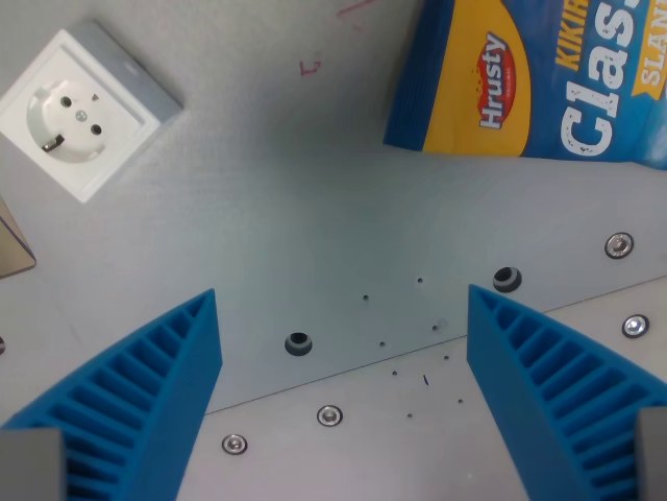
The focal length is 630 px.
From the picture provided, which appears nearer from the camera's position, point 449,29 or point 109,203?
point 449,29

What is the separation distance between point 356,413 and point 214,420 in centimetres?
10.3

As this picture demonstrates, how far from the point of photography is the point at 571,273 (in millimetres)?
419

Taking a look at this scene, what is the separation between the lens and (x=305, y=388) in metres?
0.448

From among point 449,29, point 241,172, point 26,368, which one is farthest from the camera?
point 26,368

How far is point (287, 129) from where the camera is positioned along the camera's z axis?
0.367 meters

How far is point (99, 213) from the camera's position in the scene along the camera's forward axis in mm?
384

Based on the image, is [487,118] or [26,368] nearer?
[487,118]

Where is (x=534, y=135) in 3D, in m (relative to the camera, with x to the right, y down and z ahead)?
(0.112, -0.073, 0.358)

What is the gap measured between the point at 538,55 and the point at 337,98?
110mm

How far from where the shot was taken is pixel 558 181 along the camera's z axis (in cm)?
38.9

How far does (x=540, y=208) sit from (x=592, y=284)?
7.0 cm

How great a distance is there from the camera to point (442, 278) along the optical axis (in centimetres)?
41.4

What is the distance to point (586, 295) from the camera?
0.426 m

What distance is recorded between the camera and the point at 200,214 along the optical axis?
1.270 ft

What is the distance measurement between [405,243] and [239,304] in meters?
0.116

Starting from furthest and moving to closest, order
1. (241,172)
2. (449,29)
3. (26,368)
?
(26,368) > (241,172) > (449,29)

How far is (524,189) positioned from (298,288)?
0.155 meters

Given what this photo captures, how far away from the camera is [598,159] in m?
0.373

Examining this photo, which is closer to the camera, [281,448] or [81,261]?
[81,261]

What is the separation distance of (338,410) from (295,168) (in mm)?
184

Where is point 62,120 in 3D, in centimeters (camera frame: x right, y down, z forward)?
(-13.6, -7.2, 31.8)

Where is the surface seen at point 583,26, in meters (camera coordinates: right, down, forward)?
(0.129, -0.124, 0.332)
